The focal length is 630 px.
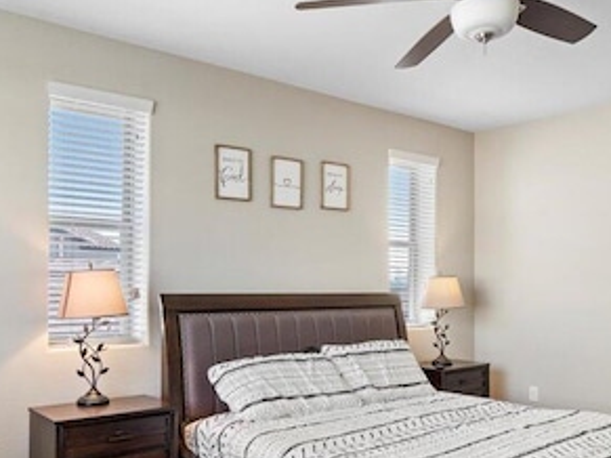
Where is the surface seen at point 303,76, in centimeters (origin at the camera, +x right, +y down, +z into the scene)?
(-2, -103, 445)

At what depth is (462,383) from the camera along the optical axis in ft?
16.1

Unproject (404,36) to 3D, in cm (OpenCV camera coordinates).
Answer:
(56, -108, 372)

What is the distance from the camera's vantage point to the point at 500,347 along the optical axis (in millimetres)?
5629

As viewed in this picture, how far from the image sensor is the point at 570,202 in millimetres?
5254

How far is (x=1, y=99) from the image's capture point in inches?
133

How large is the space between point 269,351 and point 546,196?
2864 millimetres

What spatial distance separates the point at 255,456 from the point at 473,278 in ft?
11.7

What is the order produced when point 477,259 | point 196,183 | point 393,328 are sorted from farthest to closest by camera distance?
point 477,259, point 393,328, point 196,183

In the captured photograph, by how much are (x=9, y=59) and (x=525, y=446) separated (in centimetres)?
323

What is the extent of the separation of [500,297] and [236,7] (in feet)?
11.8

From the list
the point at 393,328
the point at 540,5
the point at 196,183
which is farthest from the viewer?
the point at 393,328

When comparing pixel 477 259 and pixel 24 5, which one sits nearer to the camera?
pixel 24 5

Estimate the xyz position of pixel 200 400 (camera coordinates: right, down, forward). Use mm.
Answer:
(-621, 1017, 3652)

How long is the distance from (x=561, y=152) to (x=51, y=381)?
4273 millimetres

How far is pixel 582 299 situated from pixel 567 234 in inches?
21.5

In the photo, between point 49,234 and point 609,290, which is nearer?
point 49,234

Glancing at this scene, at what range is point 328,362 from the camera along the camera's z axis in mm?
3826

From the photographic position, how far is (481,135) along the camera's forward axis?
5970 mm

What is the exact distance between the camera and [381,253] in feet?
16.9

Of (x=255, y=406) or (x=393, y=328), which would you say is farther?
(x=393, y=328)

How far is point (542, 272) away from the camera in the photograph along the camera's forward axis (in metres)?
5.39

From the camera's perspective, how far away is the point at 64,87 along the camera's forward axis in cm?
357
